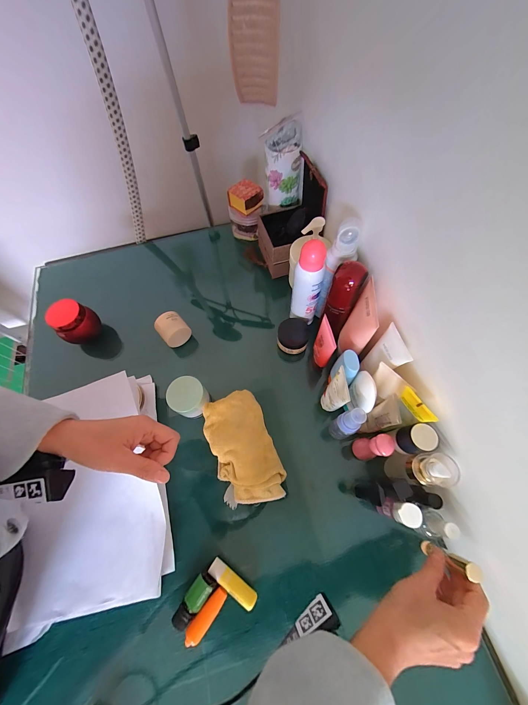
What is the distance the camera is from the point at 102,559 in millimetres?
359

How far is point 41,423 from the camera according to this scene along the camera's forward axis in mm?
249

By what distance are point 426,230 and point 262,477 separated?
0.703 m

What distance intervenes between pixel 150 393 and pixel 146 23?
2.343 ft

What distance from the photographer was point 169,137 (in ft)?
3.410

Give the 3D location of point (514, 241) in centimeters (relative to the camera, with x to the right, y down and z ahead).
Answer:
(57.3, -25.2, 59.2)

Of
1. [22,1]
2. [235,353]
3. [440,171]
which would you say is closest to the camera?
[22,1]

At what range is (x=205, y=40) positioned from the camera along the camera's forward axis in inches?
25.56

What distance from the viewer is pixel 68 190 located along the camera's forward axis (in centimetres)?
69.9

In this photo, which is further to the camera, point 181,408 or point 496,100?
point 496,100

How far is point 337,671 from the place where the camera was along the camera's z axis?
0.719 ft

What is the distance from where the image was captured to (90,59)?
353 millimetres

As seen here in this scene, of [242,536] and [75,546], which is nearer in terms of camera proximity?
[75,546]

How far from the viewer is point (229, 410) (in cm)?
40.9

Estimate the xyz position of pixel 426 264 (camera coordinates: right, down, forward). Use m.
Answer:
(0.445, -0.241, 0.711)

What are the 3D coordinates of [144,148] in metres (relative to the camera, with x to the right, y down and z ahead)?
(-0.512, -0.874, 1.117)

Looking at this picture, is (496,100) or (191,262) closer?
(496,100)

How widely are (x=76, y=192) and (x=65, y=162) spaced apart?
0.306 ft

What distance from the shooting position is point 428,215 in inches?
24.86

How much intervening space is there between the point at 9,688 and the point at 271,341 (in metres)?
1.035

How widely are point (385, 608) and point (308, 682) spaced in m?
0.098

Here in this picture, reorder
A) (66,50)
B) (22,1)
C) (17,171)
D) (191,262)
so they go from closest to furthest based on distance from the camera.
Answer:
(22,1) → (66,50) → (17,171) → (191,262)

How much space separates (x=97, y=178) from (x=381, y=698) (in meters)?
0.989
